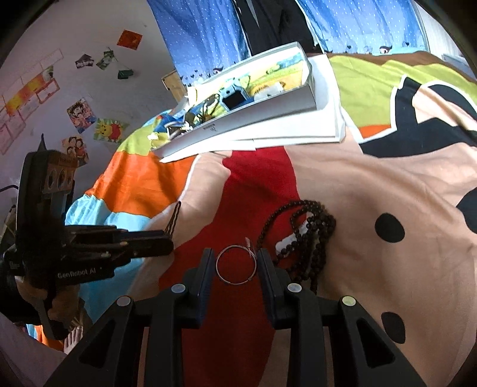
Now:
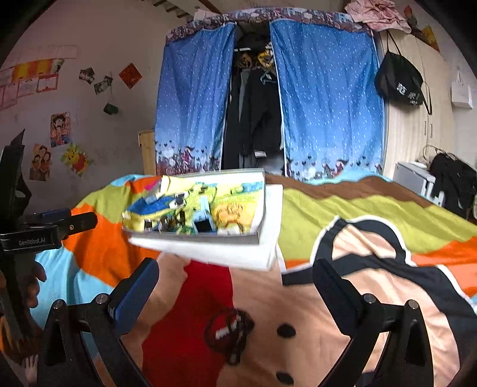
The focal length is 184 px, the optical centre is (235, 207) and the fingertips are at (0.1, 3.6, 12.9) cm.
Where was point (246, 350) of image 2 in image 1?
[328, 268]
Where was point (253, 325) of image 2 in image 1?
[333, 224]
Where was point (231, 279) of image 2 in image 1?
[290, 162]
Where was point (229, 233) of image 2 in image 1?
[269, 94]
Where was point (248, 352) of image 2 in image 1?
[330, 271]
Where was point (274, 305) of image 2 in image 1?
[359, 187]
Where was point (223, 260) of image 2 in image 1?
[274, 139]
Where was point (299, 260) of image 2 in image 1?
[377, 125]
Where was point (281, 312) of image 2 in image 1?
[373, 197]
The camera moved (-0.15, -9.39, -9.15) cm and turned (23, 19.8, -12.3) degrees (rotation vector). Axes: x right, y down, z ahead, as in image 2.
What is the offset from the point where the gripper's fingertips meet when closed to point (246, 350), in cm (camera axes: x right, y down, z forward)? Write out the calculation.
Same point in image 1: (328, 268)
Lens distortion: too large to triangulate
Depth by eye: about 19.9 cm
Right of the camera: about 1.6 cm
Down from the camera: about 20.0 cm
Offset = (right, down, depth) - fingertips = (1.6, 20.0, 19.9) - (0.1, 3.6, 12.9) = (1.5, 16.4, 7.0) cm
Between the fingers? no
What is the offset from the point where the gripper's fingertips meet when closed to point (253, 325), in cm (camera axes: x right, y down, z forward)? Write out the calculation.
Same point in image 1: (333, 224)
Lens distortion: too large to triangulate
Depth by eye: about 23.9 cm
Right of the camera: about 2.7 cm
Down from the camera: about 18.2 cm
Offset = (right, down, depth) - fingertips = (2.7, 18.2, 23.9) - (0.1, 3.6, 12.9) = (2.6, 14.6, 11.0) cm
Between the fingers? no
